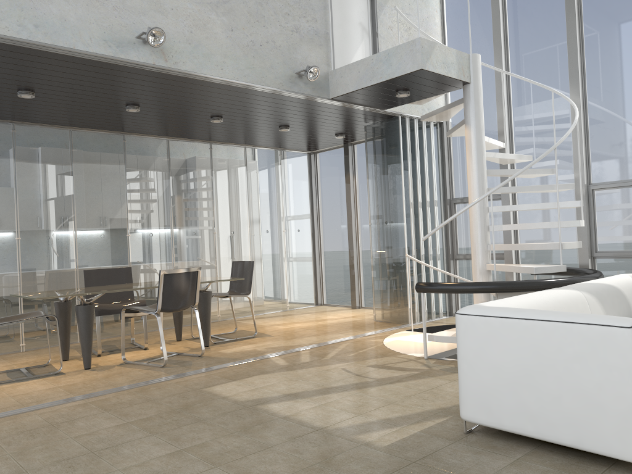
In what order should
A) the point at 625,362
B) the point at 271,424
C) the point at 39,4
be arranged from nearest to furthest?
the point at 625,362 → the point at 271,424 → the point at 39,4

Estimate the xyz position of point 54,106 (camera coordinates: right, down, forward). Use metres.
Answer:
(-2.79, -1.39, 5.84)

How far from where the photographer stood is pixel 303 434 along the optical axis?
318cm

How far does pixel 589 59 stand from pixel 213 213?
17.4 ft

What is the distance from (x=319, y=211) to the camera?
31.5 ft

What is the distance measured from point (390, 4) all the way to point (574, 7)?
6.97 ft

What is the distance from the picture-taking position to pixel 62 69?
4680 mm

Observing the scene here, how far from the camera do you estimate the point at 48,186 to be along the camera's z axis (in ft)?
21.9

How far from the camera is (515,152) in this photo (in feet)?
22.6

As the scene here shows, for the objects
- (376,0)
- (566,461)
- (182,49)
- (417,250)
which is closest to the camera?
(566,461)

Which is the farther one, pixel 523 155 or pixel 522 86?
pixel 522 86

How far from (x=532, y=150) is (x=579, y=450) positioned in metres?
4.70

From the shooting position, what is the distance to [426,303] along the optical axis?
7185 millimetres

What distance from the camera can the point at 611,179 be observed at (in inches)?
239

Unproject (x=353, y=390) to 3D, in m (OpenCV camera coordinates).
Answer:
(0.28, 1.14, 4.05)

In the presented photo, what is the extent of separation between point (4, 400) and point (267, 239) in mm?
5054

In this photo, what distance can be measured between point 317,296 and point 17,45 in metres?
6.41

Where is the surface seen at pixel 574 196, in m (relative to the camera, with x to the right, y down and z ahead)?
(3.01, -0.47, 6.37)

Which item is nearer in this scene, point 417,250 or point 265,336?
point 265,336

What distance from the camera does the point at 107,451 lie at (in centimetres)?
307

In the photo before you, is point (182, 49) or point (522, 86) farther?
point (522, 86)

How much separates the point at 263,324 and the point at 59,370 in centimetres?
304

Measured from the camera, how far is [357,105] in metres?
6.39
